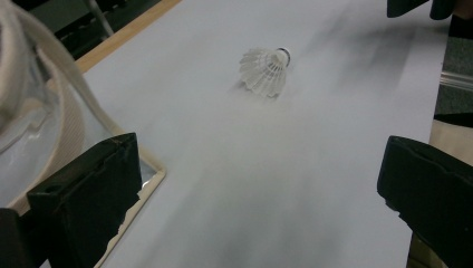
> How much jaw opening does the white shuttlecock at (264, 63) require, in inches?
2.4 in
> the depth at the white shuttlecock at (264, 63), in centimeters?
33.3 cm
